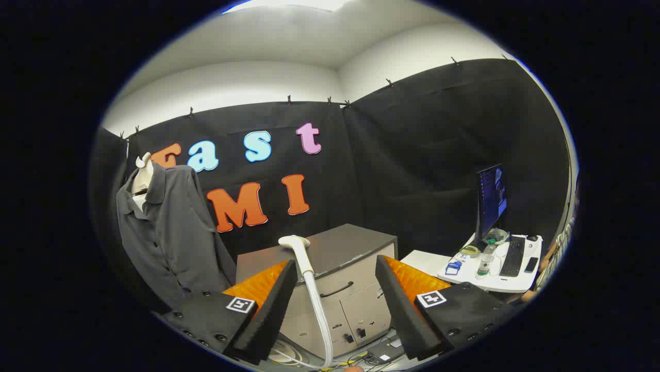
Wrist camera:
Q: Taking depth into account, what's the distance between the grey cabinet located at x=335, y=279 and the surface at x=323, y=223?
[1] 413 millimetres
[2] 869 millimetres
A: [2]
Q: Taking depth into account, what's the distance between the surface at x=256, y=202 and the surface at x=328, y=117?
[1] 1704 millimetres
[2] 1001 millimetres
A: [2]
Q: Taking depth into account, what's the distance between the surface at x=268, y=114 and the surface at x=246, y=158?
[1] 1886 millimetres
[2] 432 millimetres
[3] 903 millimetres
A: [2]
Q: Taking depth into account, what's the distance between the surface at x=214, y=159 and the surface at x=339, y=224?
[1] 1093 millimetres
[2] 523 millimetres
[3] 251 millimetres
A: [1]
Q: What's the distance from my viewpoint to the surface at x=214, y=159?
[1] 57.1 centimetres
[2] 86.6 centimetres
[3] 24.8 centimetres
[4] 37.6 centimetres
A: [2]
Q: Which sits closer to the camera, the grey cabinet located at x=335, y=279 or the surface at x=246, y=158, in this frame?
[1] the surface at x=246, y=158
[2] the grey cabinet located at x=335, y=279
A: [2]
